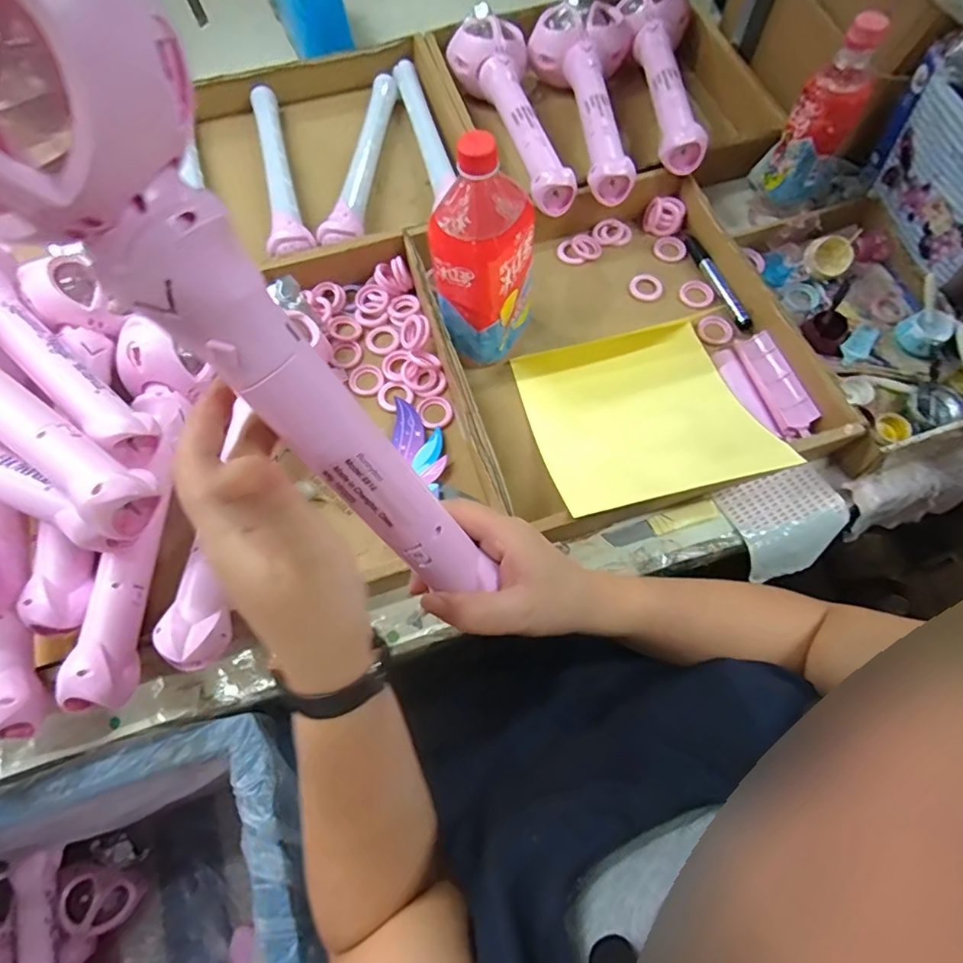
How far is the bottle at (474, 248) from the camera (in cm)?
49.6
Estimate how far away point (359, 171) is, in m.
0.65
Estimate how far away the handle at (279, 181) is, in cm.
66.6
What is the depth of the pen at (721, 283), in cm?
61.9
